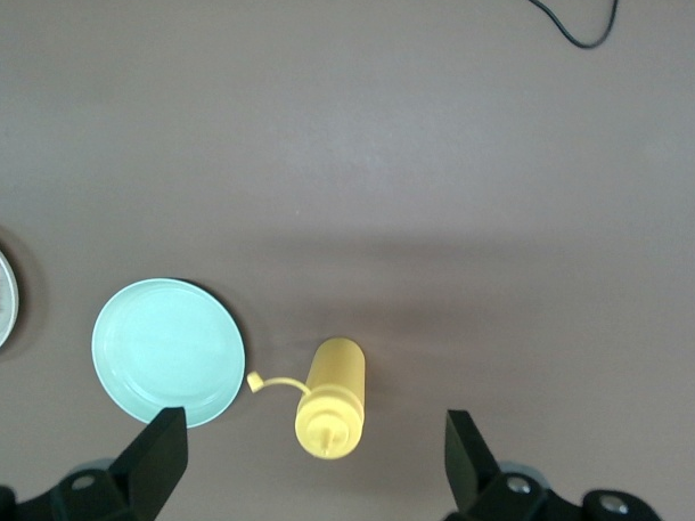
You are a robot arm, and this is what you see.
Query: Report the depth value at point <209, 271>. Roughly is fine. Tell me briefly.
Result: Point <209, 271> is at a depth of 555 millimeters.
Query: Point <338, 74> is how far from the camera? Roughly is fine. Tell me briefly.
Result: The distance between the lens and point <338, 74> is 502 millimeters.
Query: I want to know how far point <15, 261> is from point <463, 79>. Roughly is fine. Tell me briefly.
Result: As the crow flies, point <15, 261> to point <463, 79> is 608 millimeters.
